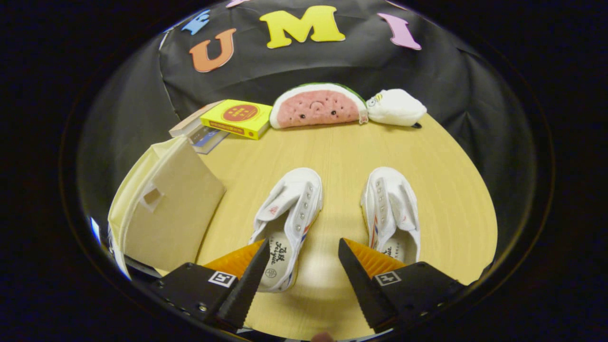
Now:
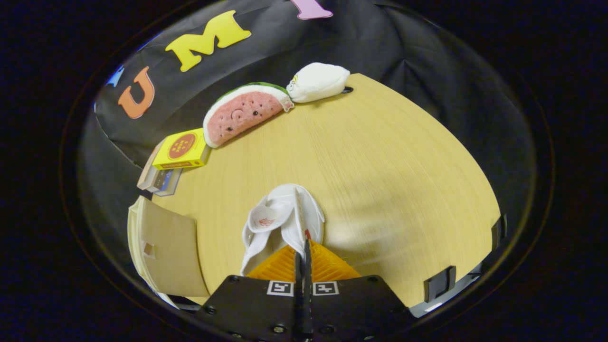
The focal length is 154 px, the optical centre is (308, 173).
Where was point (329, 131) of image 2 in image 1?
[397, 155]
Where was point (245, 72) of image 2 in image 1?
[326, 72]
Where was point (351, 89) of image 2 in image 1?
[420, 126]
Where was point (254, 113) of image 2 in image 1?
[333, 112]
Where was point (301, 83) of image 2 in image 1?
[384, 103]
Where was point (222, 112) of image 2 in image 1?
[303, 98]
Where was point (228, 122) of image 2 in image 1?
[304, 110]
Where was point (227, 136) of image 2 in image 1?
[295, 122]
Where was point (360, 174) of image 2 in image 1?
[417, 198]
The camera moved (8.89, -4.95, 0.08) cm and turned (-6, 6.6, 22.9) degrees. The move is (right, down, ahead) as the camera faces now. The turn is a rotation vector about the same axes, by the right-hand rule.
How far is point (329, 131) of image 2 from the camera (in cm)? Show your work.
Same point in image 1: (397, 155)
Lens distortion: too large to triangulate
Estimated depth: about 33.9 cm
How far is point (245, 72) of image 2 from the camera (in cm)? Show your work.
Same point in image 1: (326, 72)
Lens distortion: too large to triangulate
Estimated depth: about 46.7 cm
